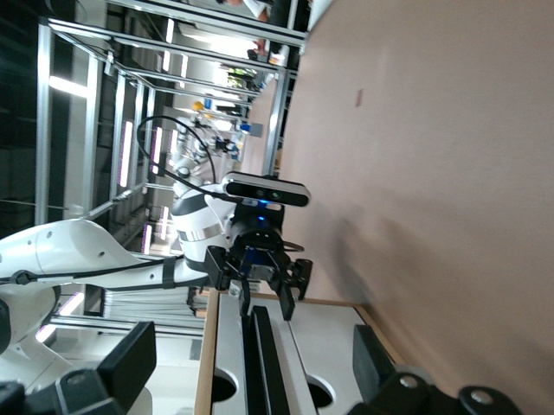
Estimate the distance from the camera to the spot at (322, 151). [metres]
0.756
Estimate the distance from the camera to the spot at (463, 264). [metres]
0.285
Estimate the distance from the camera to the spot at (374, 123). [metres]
0.504
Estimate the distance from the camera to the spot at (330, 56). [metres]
0.805
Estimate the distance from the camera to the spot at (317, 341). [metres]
0.348
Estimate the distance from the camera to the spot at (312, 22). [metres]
1.063
